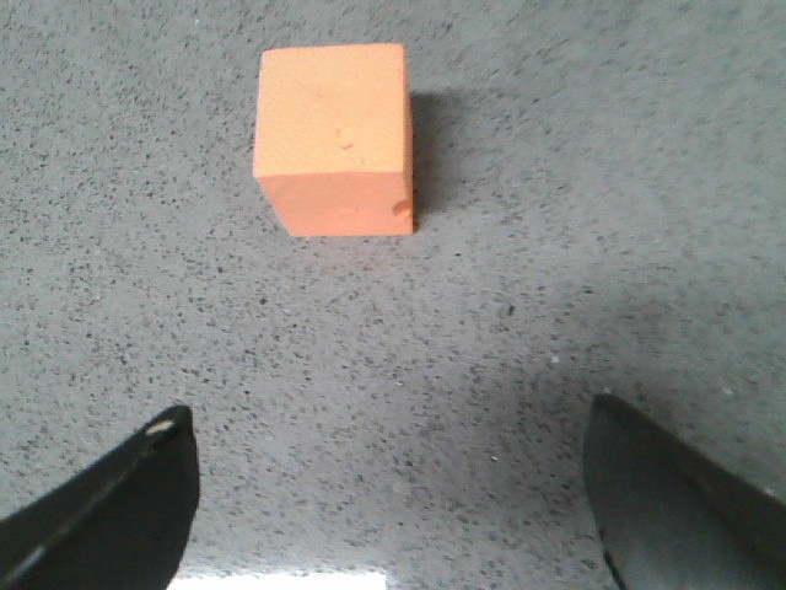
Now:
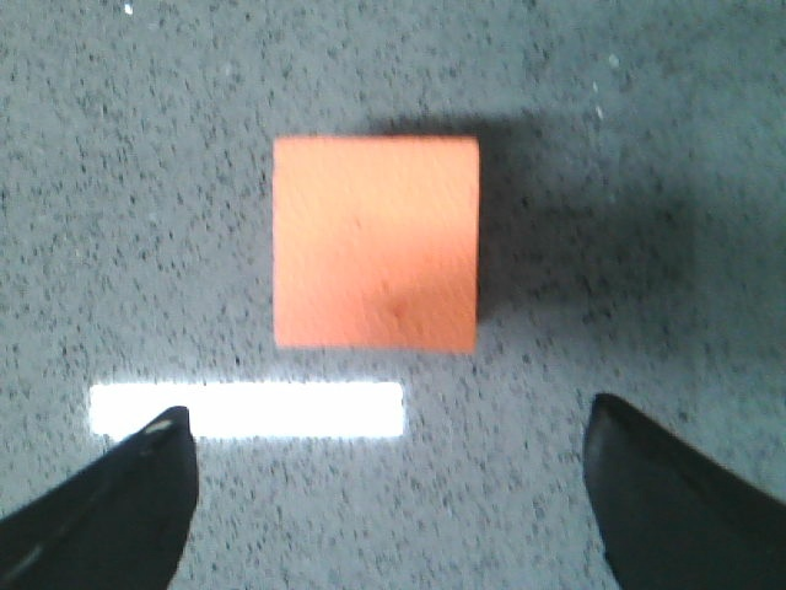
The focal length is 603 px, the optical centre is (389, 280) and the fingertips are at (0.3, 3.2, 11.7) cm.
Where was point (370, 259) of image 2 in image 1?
[327, 116]
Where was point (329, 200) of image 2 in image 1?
[299, 82]
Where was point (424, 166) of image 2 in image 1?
[365, 58]
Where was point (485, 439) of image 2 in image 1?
[428, 320]
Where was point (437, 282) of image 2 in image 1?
[375, 127]
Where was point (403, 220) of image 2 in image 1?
[351, 91]
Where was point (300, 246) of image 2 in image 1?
[276, 111]
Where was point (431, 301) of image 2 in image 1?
[371, 140]
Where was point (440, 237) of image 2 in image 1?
[377, 100]
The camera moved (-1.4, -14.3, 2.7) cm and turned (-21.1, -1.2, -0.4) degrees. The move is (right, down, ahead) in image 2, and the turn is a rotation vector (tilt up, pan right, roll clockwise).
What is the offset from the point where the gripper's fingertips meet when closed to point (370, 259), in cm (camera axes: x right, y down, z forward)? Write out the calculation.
Same point in image 1: (327, 116)
Lens distortion: small
With the camera's turn undone = (327, 116) rotated by (21.1, 1.2, 0.4) degrees = (331, -163)
Parallax in y = -163 - 259 = -422 px
Pixels from centre = -163 - 280 = -443 px
Depth = (focal length * move down - pixels from centre * move ahead) / parallax = (603 * (-14.3) - (-443) * 2.7) / (-422) = (-8622.9 - (-1196.1)) / (-422) = -7426.8 / (-422) = 17.6 cm
Right of the camera = (x - centre x) * depth / focal length = (370 - 389) * 17.6 / 603 = -0.6 cm
Down from the camera = (y - centre y) * depth / focal length = (259 - 280) * 17.6 / 603 = -0.6 cm
From the fingertips = (right, down, depth) - fingertips = (-0.6, -0.6, 17.6) - (0.3, 3.2, 11.7) = (-0.9, -3.8, 5.9) cm
Would the fingertips close on that exact spot? no
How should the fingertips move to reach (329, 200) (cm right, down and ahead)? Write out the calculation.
Same point in image 1: (299, 82)
Lens distortion: small
With the camera's turn undone = (299, 82) rotated by (21.1, 1.2, 0.4) degrees = (296, -213)
Parallax in y = -213 - 200 = -413 px
Pixels from centre = -213 - 280 = -493 px
Depth = (focal length * move down - pixels from centre * move ahead) / parallax = (603 * (-14.3) - (-493) * 2.7) / (-413) = (-8622.9 - (-1331.1)) / (-413) = -7291.8 / (-413) = 17.7 cm
Right of the camera = (x - centre x) * depth / focal length = (329 - 389) * 17.7 / 603 = -1.8 cm
Down from the camera = (y - centre y) * depth / focal length = (200 - 280) * 17.7 / 603 = -2.3 cm
From the fingertips = (right, down, depth) - fingertips = (-1.8, -2.3, 17.7) - (0.3, 3.2, 11.7) = (-2.1, -5.5, 6.0) cm
Would the fingertips close on that exact spot? no
